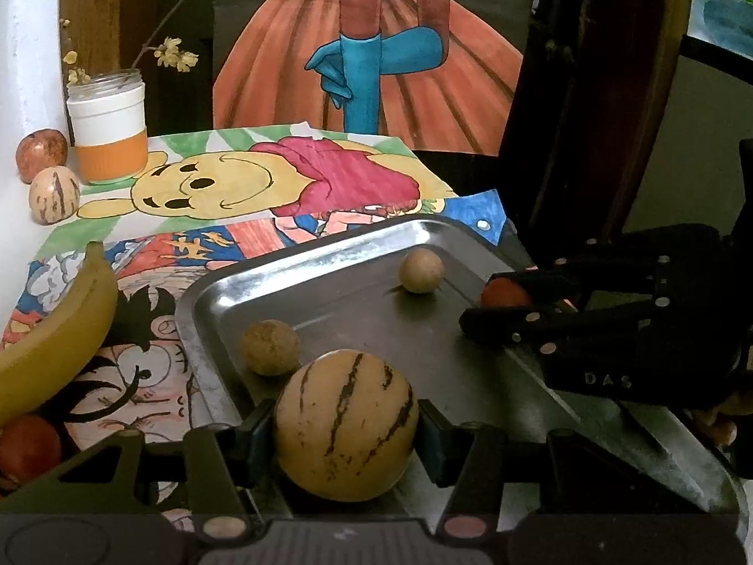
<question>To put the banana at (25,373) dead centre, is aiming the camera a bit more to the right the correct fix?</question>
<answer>no</answer>
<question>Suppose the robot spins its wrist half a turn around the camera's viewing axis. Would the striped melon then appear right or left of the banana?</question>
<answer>left</answer>
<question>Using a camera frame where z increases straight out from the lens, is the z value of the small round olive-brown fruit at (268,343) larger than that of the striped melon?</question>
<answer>yes</answer>
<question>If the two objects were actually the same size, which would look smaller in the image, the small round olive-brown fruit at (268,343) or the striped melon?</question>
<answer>the small round olive-brown fruit</answer>
